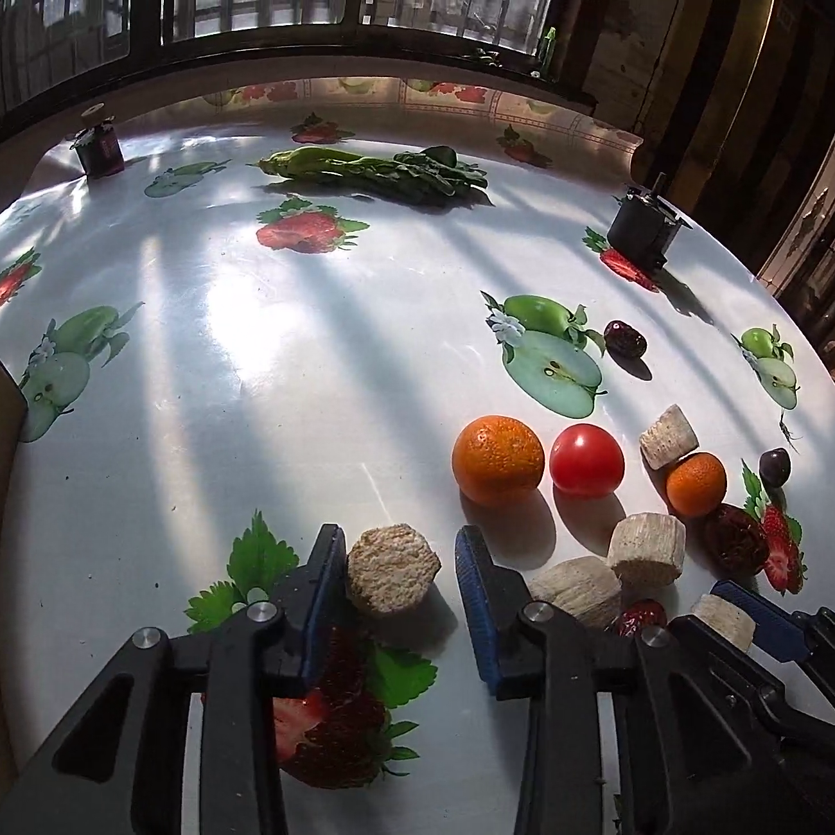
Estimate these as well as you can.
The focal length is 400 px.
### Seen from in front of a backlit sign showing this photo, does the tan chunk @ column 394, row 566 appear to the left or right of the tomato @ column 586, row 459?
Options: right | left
left

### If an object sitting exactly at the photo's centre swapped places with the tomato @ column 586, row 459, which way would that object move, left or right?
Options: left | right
right

